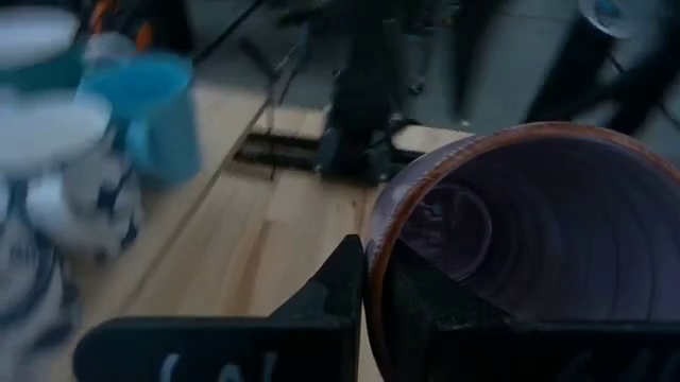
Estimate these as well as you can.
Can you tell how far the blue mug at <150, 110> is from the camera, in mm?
Approx. 289mm
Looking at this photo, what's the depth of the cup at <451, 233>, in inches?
Approx. 6.4in
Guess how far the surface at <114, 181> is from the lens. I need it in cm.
Approx. 25.3cm
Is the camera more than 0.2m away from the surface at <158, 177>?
Yes
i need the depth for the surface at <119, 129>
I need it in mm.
Approx. 278mm
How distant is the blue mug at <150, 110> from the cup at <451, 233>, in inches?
Approx. 10.4in
